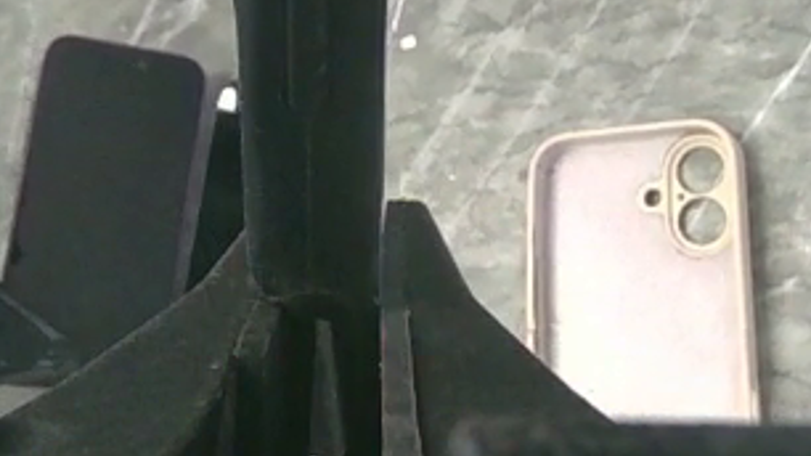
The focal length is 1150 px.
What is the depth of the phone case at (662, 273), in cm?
40.4
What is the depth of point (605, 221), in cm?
40.6
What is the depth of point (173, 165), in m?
0.50
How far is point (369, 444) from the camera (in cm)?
10.6
